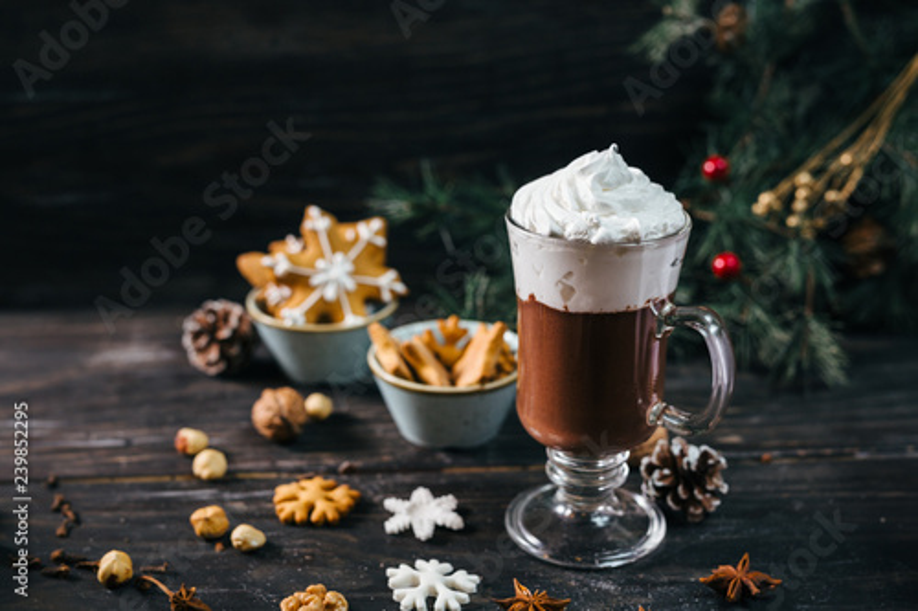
how big is the hot chocolate drink at (599, 353) lengthwise
Answer in inches. No need to be exact.
7
How far does the pine cone at (685, 477) sit from the hot chocolate drink at (599, 353)? Answer in inches. No need to be exact.
3
How far should the jaws open to grab the hot chocolate drink at (599, 353)? Answer in inches. No need to be exact.
3
Could a parallel gripper set to 2 in close around the pine cone at (685, 477)? Return a boolean.
true
